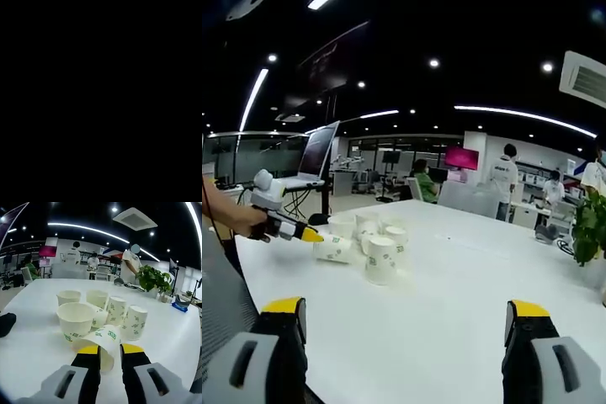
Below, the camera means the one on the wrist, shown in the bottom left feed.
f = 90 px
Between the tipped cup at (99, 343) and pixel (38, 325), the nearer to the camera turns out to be the tipped cup at (99, 343).
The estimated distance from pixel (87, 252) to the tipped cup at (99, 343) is 537.5 centimeters.
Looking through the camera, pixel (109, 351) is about 10.9 centimeters away.
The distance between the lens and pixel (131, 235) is 290.8 centimeters.
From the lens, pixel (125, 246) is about 482.8 centimeters away.
